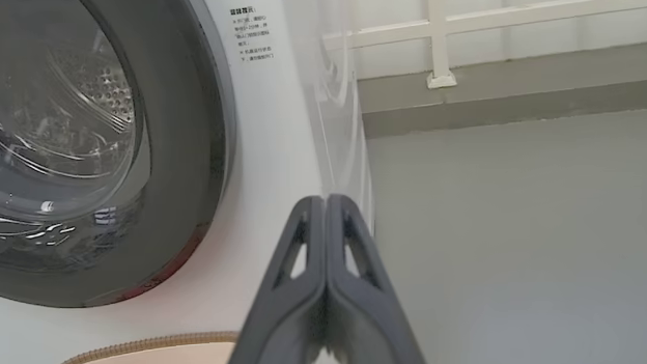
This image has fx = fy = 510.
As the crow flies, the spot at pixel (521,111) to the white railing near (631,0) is 34.4 centimeters.
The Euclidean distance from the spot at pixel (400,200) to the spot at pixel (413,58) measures 45.9 centimeters.
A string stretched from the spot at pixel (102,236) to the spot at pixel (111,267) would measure 3.2 centimeters.
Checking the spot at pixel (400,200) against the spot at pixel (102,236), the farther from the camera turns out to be the spot at pixel (400,200).
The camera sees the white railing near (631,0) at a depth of 110.8 centimeters.
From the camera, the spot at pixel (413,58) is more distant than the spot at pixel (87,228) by 75.0 centimeters.
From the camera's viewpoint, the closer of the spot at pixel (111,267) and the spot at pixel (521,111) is the spot at pixel (111,267).
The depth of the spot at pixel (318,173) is 47.7 centimeters.
